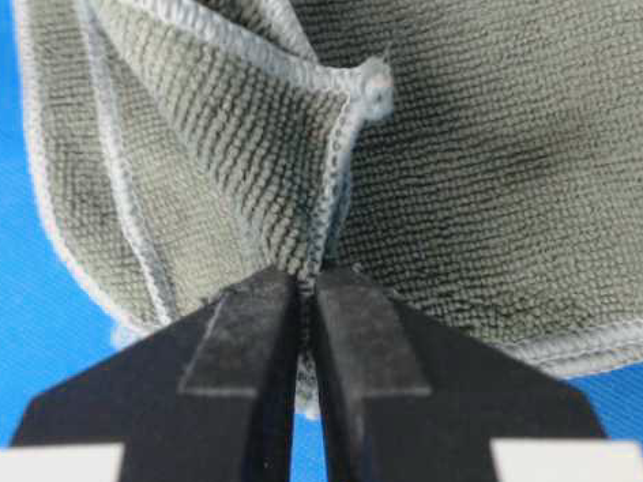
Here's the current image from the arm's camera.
What is the Euclidean distance between the spot at (x=439, y=214) and the spot at (x=26, y=467)?
A) 27.3 cm
B) 12.2 cm
C) 18.3 cm
D) 8.2 cm
B
Tell me how far into the scene the spot at (x=615, y=249) sits, measured from the camera.
A) 18.1 cm
B) 37.3 cm
A
I'm checking: the spot at (x=308, y=441) further than 50 cm from the camera?
A) Yes
B) No
B
What's the distance to the spot at (x=26, y=467) from the camera position?
A) 3.1 cm
B) 4.7 cm
C) 7.2 cm
C
please estimate depth for the spot at (x=448, y=109)
A) 29.3 cm
B) 18.3 cm
B
What depth would a depth sensor at the camera report for the spot at (x=439, y=214)?
A) 1.8 cm
B) 8.5 cm
C) 4.0 cm
D) 18.2 cm
D
What's the depth of the spot at (x=354, y=2) in this frame?
A) 11.4 cm
B) 49.2 cm
C) 30.2 cm
D) 18.5 cm
D
What is the distance between the camera and the spot at (x=497, y=323)?
A) 10.7 cm
B) 17.9 cm
C) 30.1 cm
D) 50.6 cm
B
